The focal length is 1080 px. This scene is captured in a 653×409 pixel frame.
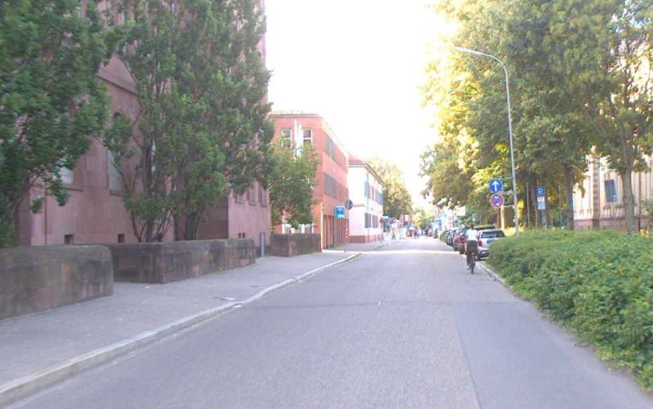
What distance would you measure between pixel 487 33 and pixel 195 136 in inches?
1255

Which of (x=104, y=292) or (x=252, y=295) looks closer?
(x=104, y=292)

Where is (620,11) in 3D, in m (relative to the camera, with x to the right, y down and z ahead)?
(7.58, -4.76, 27.48)

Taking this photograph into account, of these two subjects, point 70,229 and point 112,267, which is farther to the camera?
point 70,229

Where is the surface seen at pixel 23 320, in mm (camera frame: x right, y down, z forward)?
(-4876, 1801, 18237)

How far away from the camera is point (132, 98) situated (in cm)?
3713

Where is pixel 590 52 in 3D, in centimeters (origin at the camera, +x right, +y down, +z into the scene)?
(690, -381, 2795)

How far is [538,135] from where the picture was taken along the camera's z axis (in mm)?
46978

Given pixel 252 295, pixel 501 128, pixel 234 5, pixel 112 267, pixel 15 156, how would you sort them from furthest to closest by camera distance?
pixel 501 128
pixel 234 5
pixel 252 295
pixel 112 267
pixel 15 156

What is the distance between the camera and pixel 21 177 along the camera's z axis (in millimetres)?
19714

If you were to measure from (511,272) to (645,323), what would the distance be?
2160cm

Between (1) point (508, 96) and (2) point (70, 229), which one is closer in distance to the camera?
(2) point (70, 229)

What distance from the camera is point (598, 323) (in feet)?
44.9

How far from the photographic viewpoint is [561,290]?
16.8m

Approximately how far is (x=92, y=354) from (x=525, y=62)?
19821mm

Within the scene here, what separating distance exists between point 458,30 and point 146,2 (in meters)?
26.9

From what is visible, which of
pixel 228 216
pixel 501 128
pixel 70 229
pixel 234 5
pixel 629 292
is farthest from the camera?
pixel 501 128

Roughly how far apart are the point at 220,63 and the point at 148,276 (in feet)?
32.3

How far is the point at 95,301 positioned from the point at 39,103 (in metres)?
4.90

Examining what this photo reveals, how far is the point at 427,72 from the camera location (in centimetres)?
6849

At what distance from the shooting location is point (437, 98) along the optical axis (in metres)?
68.3

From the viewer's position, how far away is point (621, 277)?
13.5 metres

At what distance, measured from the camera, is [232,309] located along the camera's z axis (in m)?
23.1
